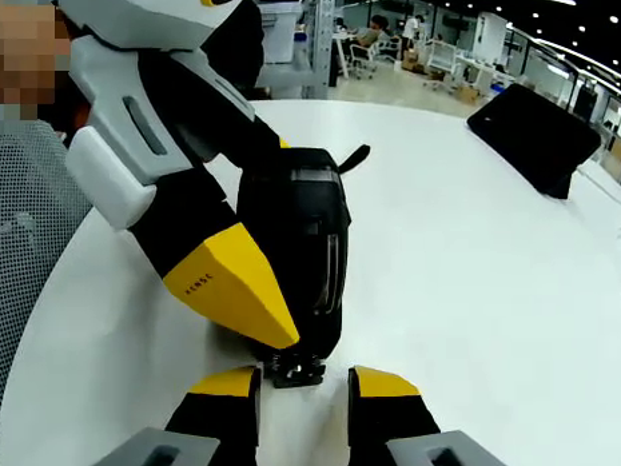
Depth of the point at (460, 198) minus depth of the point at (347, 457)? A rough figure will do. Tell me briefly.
Around 162 millimetres deeper.
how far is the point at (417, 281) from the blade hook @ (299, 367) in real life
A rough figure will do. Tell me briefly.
Estimated: 105 millimetres.
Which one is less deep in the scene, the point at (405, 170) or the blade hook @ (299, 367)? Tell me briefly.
The blade hook @ (299, 367), by the look of it.
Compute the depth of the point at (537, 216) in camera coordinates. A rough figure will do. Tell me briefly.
Estimated at 257 millimetres.
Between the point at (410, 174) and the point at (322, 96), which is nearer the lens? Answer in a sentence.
It's the point at (410, 174).
